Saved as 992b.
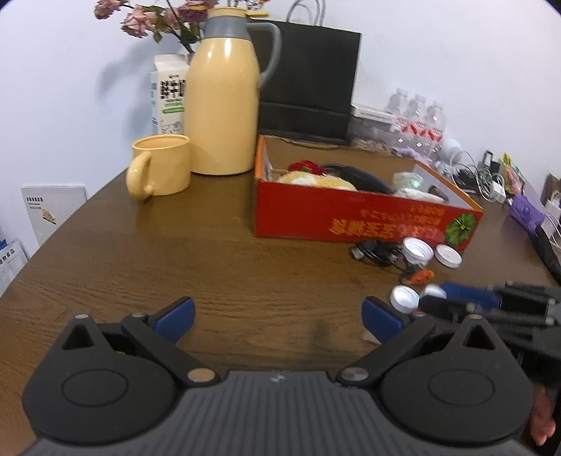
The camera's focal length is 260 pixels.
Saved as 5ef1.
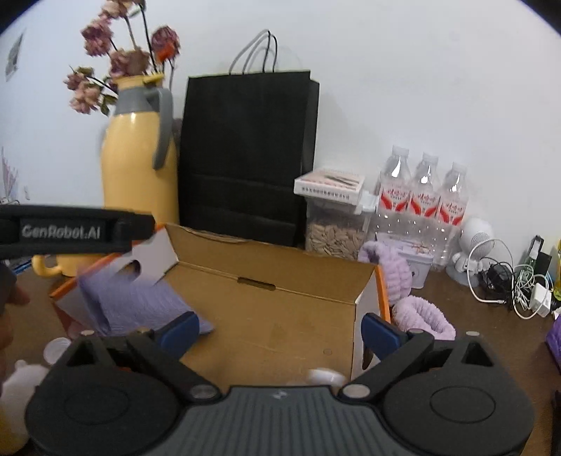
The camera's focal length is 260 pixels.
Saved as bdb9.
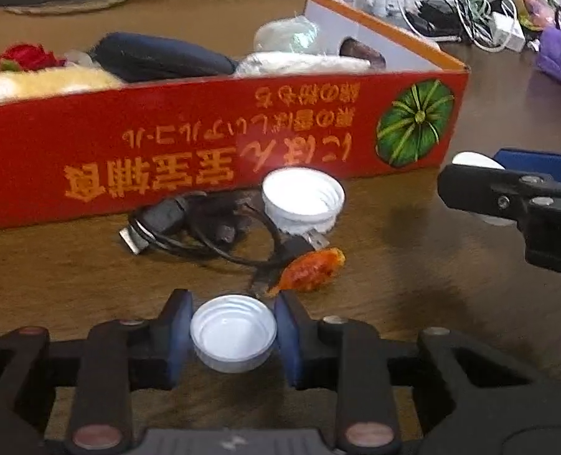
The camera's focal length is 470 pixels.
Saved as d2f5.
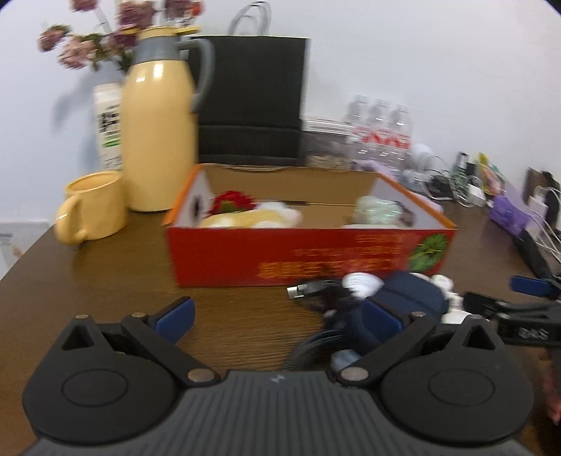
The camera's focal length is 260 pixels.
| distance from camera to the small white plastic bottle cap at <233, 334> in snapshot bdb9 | 13.3 centimeters. |
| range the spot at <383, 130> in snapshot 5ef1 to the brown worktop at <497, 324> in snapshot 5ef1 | 41.8 centimeters. |
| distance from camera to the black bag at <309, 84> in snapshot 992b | 50.3 centimeters. |
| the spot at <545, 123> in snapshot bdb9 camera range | 41.1 centimeters. |
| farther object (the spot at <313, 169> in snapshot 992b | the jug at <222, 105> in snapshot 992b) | The jug at <222, 105> in snapshot 992b. |
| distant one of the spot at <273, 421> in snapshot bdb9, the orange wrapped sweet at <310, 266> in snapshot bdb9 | The orange wrapped sweet at <310, 266> in snapshot bdb9. |
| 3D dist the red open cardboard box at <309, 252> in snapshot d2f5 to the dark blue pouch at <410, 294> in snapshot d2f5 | 10.3 centimeters. |
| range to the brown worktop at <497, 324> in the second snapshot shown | 32.0 centimeters. |
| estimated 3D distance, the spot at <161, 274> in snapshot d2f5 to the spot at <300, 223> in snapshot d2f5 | 22.1 centimeters. |
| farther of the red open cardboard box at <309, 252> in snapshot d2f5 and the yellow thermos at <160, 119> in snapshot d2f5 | The yellow thermos. |
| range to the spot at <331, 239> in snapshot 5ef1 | 42.7 centimeters. |
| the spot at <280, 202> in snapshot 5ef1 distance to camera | 44.0 centimeters. |
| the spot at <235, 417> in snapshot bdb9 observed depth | 15.1 centimeters. |
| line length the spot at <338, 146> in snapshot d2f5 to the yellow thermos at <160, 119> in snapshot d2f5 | 35.6 centimeters. |
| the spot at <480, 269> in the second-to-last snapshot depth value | 22.6 centimeters. |
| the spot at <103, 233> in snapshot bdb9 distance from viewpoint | 21.2 centimeters. |
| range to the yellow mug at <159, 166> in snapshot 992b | 34.2 centimeters. |
